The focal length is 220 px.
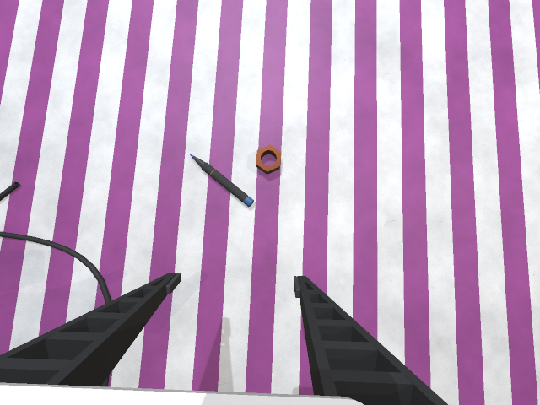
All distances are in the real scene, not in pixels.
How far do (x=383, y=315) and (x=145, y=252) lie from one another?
258mm

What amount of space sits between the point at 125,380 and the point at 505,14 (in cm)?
59.0

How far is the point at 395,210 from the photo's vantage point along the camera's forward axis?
237 millimetres

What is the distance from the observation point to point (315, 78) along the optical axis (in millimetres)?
252

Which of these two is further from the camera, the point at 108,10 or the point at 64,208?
the point at 108,10

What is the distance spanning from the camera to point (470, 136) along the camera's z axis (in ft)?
0.807

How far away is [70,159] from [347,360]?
1.035ft

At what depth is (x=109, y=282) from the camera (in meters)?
0.228

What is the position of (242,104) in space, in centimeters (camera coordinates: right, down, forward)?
(-3.1, -11.2, 24.9)

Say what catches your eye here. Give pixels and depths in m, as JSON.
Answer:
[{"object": "nut", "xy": [266, 152], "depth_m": 0.234}, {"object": "pen", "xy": [224, 181], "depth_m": 0.230}]

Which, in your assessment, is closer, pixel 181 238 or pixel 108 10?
pixel 181 238

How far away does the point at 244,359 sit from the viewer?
221 mm

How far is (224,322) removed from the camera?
0.737ft

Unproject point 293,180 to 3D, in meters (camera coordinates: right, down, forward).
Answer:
(0.026, -0.024, 0.240)

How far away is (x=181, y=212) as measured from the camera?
0.236 metres

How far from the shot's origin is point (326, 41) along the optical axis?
257 millimetres

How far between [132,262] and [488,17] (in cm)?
49.8
